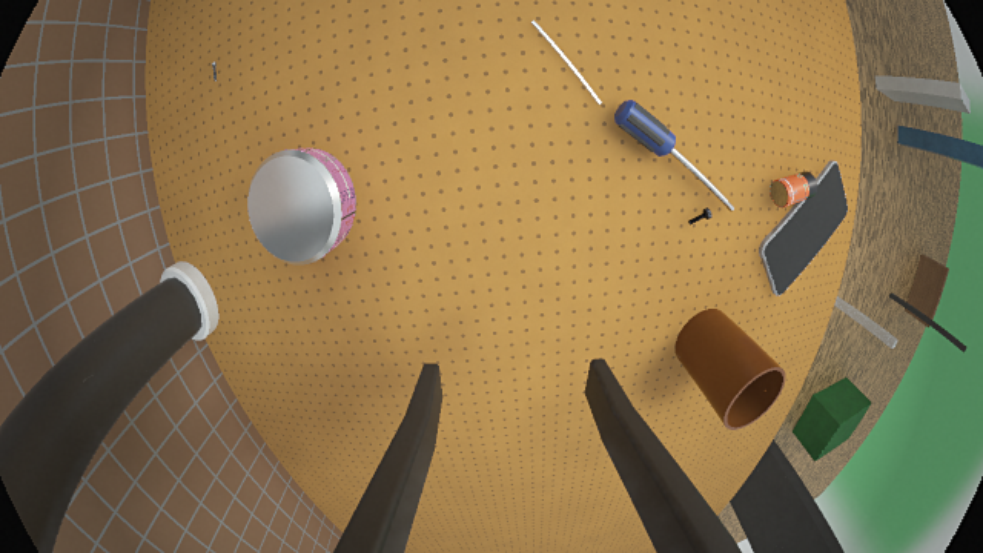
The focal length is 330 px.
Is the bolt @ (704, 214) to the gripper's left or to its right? My answer: right.
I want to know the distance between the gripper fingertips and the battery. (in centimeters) Roughly 29.2 cm.
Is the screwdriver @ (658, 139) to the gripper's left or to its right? The answer is right.
